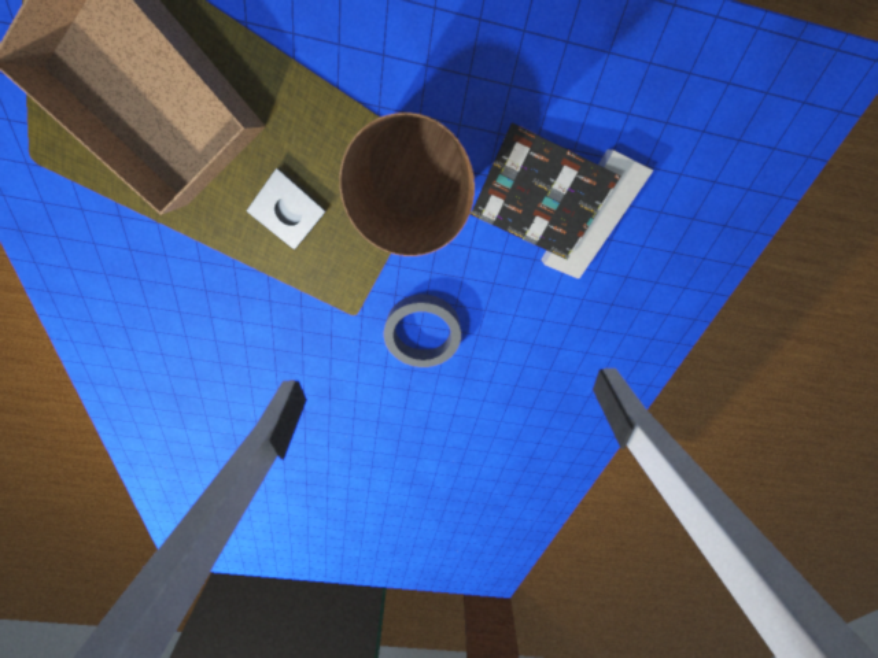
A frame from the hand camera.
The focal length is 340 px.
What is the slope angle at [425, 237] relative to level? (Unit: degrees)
89 degrees
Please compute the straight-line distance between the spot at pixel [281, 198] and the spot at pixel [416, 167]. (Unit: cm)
15 centimetres
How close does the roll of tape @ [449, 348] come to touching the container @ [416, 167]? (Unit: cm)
10 centimetres
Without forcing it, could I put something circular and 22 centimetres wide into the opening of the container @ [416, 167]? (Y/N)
N
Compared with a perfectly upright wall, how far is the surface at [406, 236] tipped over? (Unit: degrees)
1 degree
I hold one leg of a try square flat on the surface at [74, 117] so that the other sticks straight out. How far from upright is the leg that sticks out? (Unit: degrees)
90 degrees
